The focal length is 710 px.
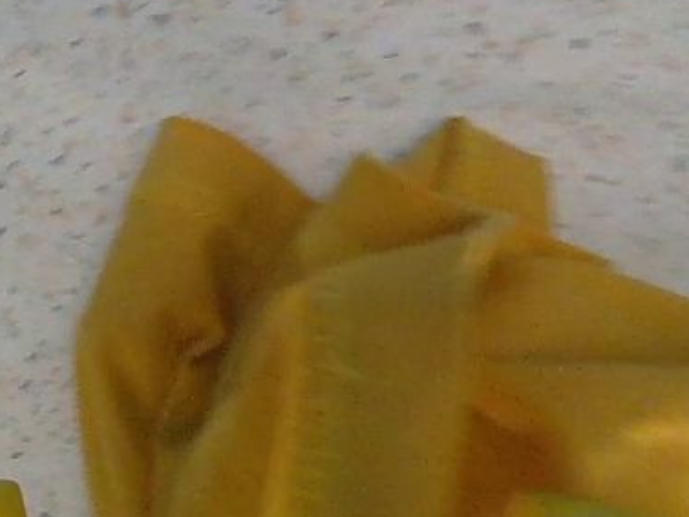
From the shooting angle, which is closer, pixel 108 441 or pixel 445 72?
pixel 108 441

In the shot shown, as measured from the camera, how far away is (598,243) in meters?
0.183

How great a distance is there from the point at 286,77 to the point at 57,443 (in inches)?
4.09

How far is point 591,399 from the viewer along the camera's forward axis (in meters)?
0.099

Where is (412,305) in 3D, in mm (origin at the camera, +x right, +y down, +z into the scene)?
(8, 6, 90)

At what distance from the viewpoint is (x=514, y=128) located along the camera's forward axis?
18.0 cm

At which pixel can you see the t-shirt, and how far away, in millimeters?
(362,375), 86 millimeters

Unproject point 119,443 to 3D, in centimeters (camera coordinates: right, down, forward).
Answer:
(-4.8, 4.0, 14.8)

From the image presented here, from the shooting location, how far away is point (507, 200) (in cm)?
16.0

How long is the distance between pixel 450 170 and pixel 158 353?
0.076 meters

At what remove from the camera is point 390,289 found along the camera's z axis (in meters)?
0.092

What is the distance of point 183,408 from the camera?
6.01 inches

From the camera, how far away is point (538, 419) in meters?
0.098

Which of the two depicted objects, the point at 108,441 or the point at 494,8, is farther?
the point at 494,8

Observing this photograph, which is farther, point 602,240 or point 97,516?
point 602,240

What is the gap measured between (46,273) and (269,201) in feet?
0.185

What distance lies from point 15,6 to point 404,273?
0.128 m

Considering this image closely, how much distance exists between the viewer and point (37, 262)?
163 mm
